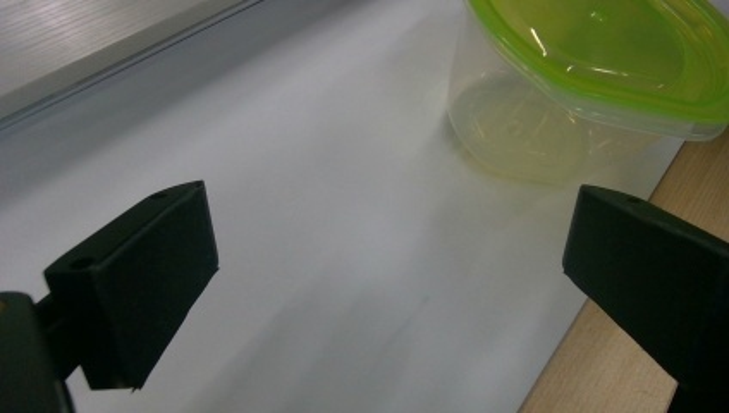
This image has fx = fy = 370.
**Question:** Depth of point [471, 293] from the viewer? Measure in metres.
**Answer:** 0.141 m.

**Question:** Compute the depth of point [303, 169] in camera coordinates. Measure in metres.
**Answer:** 0.169 m.

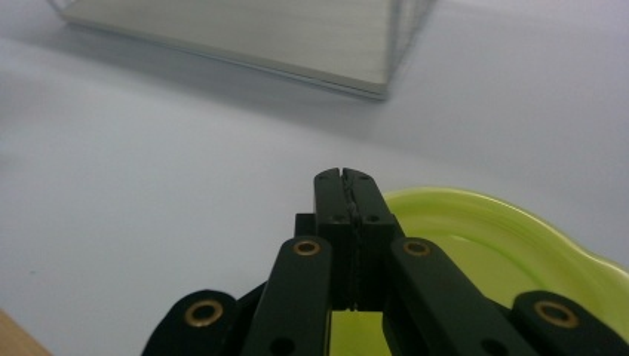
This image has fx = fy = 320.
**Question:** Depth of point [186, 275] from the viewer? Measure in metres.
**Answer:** 0.191 m.

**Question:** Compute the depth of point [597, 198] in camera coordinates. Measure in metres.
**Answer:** 0.187 m.

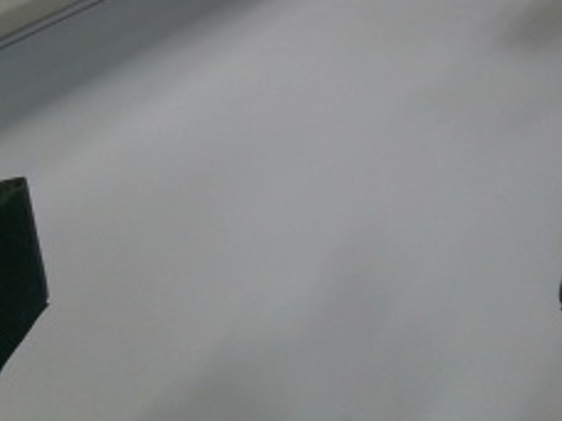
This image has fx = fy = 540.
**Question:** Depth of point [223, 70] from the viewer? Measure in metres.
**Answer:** 0.222 m.

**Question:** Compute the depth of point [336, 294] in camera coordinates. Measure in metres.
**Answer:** 0.165 m.

